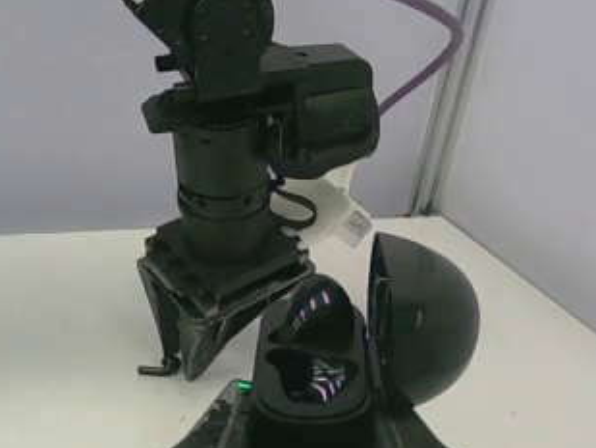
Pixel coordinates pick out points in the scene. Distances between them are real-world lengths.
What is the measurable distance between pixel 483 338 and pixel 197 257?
0.30 meters

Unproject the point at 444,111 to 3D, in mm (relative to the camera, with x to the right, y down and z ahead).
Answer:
(182, -137, 943)

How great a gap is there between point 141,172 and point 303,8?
24.7 centimetres

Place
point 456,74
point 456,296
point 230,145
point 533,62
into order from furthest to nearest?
point 456,74 > point 533,62 > point 230,145 > point 456,296

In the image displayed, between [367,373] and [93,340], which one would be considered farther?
[93,340]

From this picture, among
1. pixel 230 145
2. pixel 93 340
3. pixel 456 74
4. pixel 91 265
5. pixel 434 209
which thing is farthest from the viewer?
pixel 434 209

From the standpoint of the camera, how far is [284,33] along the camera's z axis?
2.730 feet

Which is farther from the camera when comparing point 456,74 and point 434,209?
point 434,209

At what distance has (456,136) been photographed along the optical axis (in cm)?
94.7

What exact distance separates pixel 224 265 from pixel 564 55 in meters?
0.48

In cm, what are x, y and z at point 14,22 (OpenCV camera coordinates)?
(-25.9, -18.2, 71.6)

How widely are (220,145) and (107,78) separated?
37.4cm

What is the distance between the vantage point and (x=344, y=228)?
0.55 metres

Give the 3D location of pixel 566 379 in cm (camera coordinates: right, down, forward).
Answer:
(23.3, 13.4, 63.3)

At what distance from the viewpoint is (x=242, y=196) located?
0.47m

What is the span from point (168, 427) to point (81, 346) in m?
0.11

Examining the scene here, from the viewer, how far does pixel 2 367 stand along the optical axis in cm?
52.2

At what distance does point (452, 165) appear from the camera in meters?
0.96

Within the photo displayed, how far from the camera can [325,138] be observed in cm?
45.8

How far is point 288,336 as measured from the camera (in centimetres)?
13.3

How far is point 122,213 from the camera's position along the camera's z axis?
0.84 meters

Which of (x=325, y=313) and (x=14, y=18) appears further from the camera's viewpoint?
(x=14, y=18)

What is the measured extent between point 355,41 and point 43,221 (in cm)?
39.6
